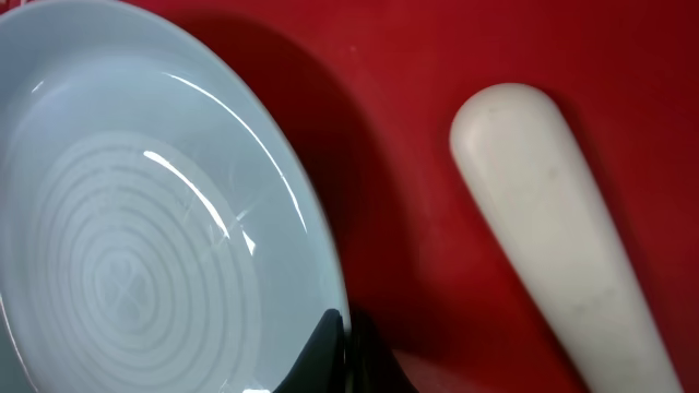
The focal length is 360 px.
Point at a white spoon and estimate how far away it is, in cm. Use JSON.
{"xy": [546, 240], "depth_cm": 7.4}
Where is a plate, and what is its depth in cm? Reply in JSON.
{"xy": [143, 240], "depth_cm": 12.5}
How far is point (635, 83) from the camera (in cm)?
7.0
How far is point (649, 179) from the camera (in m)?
0.070
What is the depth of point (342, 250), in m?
0.102
